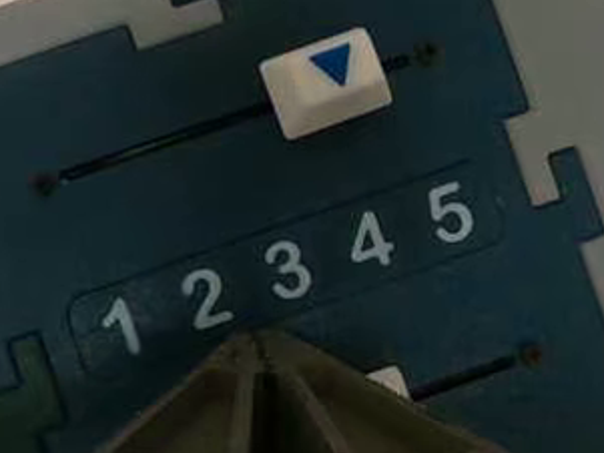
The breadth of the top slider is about 1.8 centimetres.
